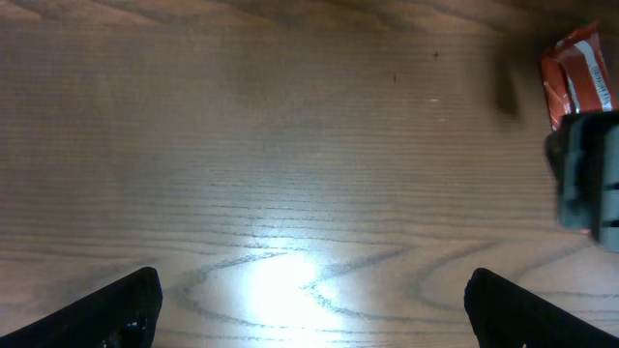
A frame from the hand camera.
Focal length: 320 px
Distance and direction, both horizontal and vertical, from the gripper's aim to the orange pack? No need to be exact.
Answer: 20 cm to the right, 4 cm up
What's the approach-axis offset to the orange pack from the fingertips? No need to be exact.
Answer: approx. 18 cm
